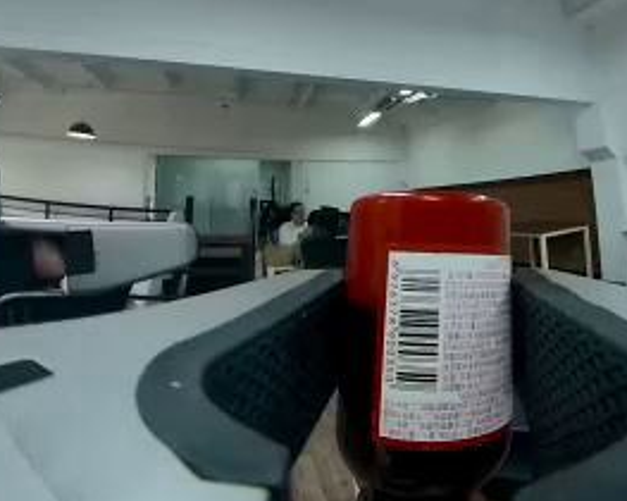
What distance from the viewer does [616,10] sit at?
2486mm

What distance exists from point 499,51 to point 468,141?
142.96 inches

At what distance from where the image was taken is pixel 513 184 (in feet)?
17.47

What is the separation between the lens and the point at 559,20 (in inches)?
113.99

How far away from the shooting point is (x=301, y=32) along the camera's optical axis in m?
2.61

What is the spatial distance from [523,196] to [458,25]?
3.40 meters

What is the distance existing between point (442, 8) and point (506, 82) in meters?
1.00

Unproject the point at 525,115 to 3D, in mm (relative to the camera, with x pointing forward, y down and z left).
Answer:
(4614, -1891, -3212)

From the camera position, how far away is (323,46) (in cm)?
264.9

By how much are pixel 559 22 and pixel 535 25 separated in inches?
17.12

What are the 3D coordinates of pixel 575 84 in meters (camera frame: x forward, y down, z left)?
(3.016, -1.668, -2.900)

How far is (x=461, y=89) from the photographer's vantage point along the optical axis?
2853 mm

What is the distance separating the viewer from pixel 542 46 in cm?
290.3

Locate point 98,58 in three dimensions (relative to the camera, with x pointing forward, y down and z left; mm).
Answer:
(2554, -1312, 1786)

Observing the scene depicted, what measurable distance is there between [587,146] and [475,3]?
7.340 feet

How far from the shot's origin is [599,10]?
101.37 inches

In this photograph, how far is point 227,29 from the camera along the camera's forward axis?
2.55m
